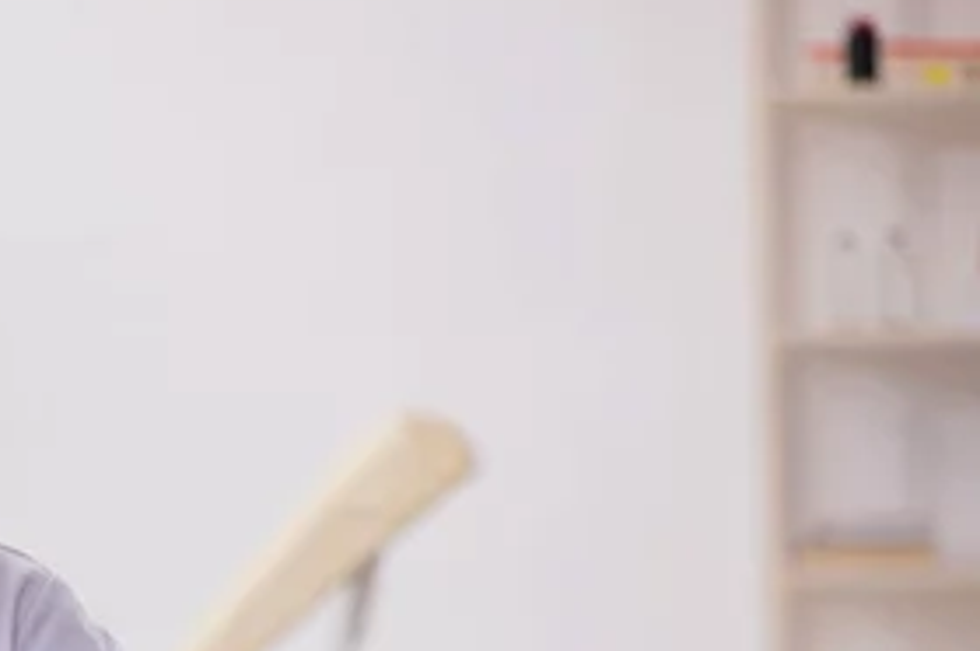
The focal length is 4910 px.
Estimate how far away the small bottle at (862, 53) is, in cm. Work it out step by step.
Endpoints: (862, 15), (862, 83)
True span: about 10.6 cm
Span in pixels = 83 - 15 = 68 px
Depth = focal length * true span / span in pixels = 4910 * 10.6 / 68 = 765.4 cm
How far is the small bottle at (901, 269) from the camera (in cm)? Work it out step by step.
Endpoints: (899, 222), (898, 328)
True span: about 16.7 cm
Span in pixels = sqrt((899 - 898)^2 + (328 - 222)^2) = 106 px
Depth = focal length * true span / span in pixels = 4910 * 16.7 / 106 = 773.6 cm
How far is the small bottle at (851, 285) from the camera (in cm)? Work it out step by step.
Endpoints: (846, 227), (852, 329)
True span: about 16.1 cm
Span in pixels = sqrt((852 - 846)^2 + (329 - 227)^2) = 102 px
Depth = focal length * true span / span in pixels = 4910 * 16.1 / 102 = 775.0 cm
